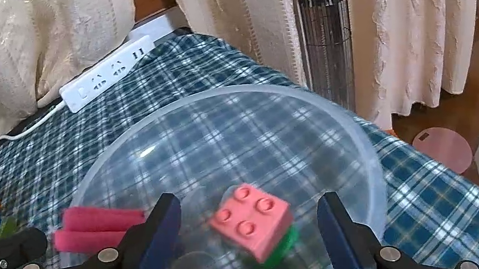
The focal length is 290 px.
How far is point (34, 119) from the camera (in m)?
0.445
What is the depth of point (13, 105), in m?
0.399
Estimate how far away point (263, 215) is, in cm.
14.0
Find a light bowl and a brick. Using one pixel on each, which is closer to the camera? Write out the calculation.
Light bowl: at (231, 94), depth ≈ 25.8 cm
Brick: at (252, 222), depth ≈ 13.6 cm
Depths: 13.6 < 25.8
Closer to the camera: brick
